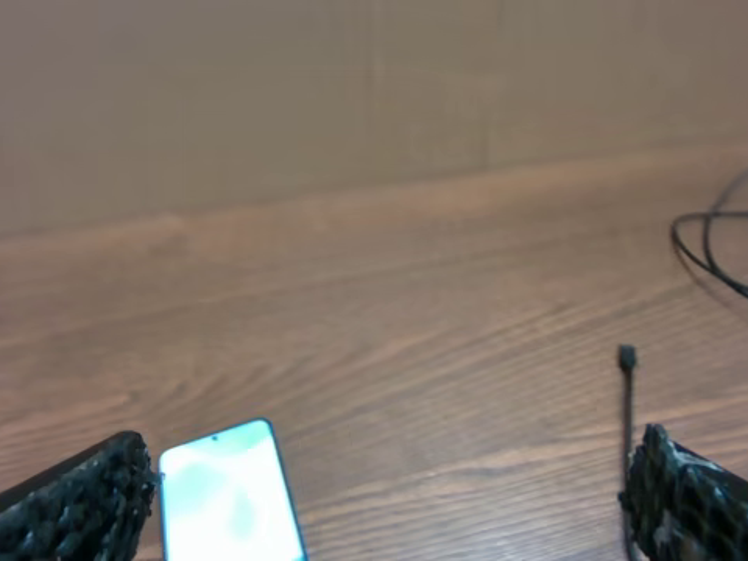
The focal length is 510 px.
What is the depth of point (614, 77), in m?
0.625
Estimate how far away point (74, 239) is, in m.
0.534
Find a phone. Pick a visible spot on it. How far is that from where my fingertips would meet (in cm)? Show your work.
Where the fingertips would meet: pixel (393, 460), depth: about 9.5 cm
Phone: pixel (229, 516), depth: about 30.1 cm
Ahead = object depth - fingertip depth = 30.1 - 9.5 = 20.6 cm
Right of the fingertips: about -10.0 cm
Down from the fingertips: about 10.7 cm
Straight-line distance = sqrt(ahead^2 + right^2 + down^2) = sqrt(20.6^2 + (-10.0)^2 + 10.7^2) = 25.3 cm
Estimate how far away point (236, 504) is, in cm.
30.6
